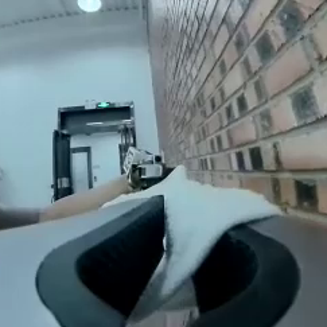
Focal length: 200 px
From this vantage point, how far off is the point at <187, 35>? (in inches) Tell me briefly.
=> Relative to the camera, the point at <187, 35> sits at a depth of 28.9 inches.
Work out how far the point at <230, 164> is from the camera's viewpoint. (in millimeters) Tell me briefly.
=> Measured from the camera, the point at <230, 164> is 549 millimeters away.
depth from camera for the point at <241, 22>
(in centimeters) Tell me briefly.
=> The depth of the point at <241, 22> is 31.9 centimeters.
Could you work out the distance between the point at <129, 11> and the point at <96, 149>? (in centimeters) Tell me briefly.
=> The point at <129, 11> and the point at <96, 149> are 404.5 centimeters apart.
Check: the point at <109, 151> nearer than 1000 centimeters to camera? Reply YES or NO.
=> YES.
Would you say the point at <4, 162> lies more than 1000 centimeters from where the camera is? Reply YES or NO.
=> NO.
